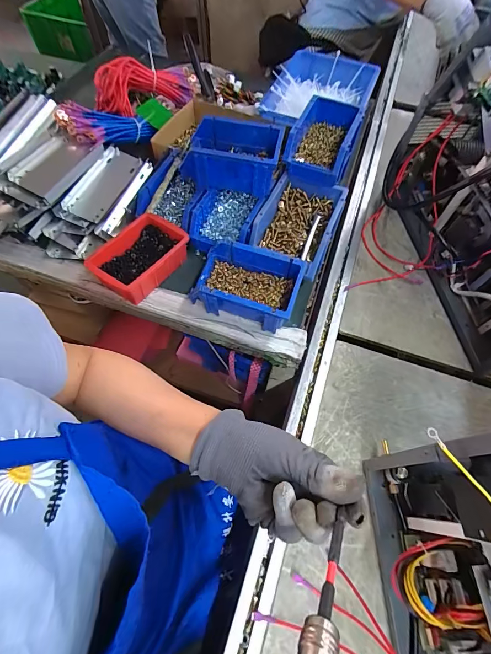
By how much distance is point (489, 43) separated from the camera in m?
0.467

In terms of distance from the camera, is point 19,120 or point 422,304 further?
point 19,120

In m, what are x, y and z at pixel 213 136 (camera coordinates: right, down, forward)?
(-0.055, -0.333, 0.565)

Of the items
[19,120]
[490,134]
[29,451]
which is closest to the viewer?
[29,451]

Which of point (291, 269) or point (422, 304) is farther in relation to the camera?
point (422, 304)

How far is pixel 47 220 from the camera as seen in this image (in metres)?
0.561

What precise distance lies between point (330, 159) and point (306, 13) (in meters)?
0.809

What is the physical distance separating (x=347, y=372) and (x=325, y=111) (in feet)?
1.591

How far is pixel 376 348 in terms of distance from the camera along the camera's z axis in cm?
53.8

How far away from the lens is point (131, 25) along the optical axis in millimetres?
1233

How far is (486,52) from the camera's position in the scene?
18.46 inches

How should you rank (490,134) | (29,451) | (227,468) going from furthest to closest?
(490,134) > (227,468) > (29,451)

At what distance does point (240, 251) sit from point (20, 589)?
1.438 ft

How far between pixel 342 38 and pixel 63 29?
1603mm

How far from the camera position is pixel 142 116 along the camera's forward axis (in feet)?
2.154

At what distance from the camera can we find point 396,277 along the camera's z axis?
23.74 inches

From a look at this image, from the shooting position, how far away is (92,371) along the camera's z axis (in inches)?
13.64

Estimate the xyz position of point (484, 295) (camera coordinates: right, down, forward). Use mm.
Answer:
(392, -52, 530)

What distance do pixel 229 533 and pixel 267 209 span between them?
1.748 feet

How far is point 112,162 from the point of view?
2.066 feet

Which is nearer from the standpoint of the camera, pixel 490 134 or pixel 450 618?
pixel 450 618

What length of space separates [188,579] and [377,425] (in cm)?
34.7

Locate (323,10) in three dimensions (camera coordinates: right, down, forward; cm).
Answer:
(23.7, -96.0, 98.1)
